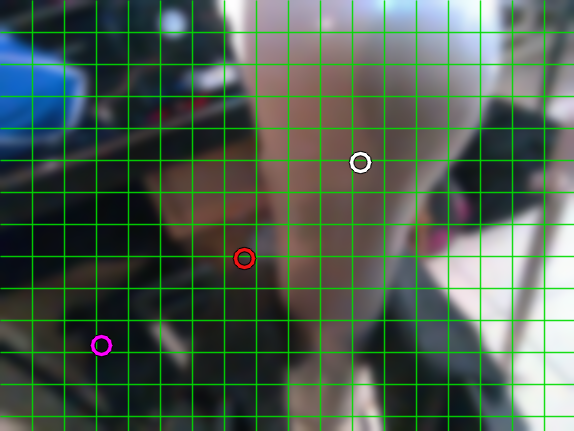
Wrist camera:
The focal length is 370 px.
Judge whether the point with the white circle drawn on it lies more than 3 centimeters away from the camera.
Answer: yes
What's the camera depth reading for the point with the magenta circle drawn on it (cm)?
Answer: 88.9 centimeters
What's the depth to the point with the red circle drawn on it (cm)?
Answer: 7.9 centimeters
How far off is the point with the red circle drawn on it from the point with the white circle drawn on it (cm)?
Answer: 3.3 centimeters
